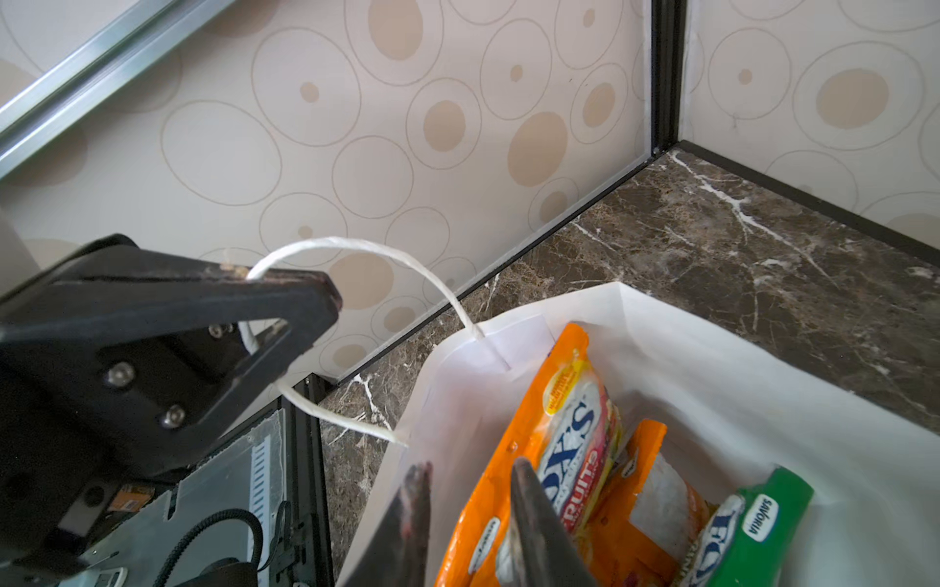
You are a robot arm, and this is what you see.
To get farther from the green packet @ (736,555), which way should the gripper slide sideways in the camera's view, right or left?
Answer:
left
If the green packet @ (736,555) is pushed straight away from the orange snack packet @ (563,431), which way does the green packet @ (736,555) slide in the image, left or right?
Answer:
right
